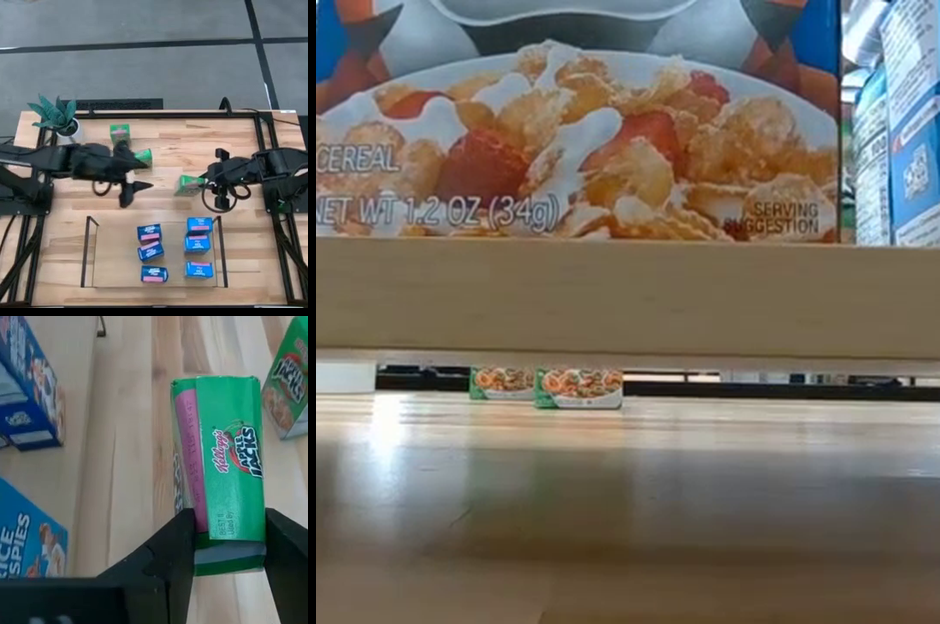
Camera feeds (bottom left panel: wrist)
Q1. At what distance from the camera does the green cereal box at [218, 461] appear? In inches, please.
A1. 3.9 inches

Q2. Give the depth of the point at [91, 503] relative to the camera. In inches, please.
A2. 12.6 inches

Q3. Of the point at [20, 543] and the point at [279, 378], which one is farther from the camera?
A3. The point at [279, 378]

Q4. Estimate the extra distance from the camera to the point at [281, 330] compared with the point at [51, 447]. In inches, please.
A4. 5.3 inches

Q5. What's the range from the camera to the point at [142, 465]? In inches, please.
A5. 13.3 inches

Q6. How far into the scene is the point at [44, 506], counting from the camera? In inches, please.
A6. 10.8 inches

